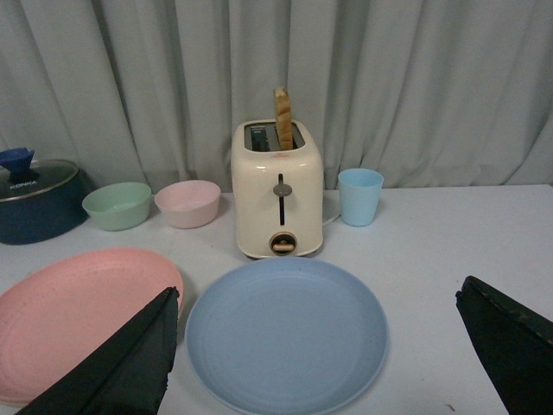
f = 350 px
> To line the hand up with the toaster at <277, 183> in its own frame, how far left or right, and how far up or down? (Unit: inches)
0.3 in left and 5.0 in down.
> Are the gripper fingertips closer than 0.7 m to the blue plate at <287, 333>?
Yes.
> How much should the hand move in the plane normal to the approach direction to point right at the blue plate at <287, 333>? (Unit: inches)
0.1 in right and 10.0 in down.
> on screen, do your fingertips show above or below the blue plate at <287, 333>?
Above.
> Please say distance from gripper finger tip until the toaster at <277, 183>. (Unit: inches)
14.2 in.
